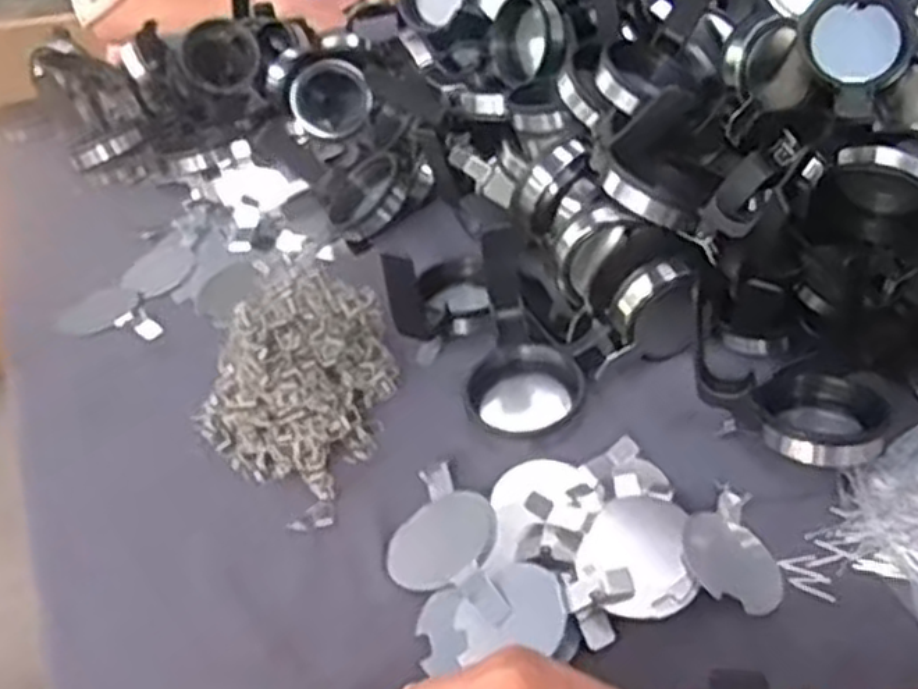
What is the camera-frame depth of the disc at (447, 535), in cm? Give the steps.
Edge pixels: (448, 463), (393, 581)
True size across the line of sight ≈ 6.8 cm
Apparent size = √((448 - 393)² + (581 - 463)²) = 130 px
Focal length ≈ 960 px
Depth = focal length · true size / apparent size = 960 · 6.8 / 130 = 50.2 cm
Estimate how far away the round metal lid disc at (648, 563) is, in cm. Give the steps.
Edge pixels: (638, 495), (638, 620)
True size across the line of sight ≈ 6.0 cm
Apparent size = 620 - 495 = 125 px
Depth = focal length · true size / apparent size = 960 · 6.0 / 125 = 46.1 cm
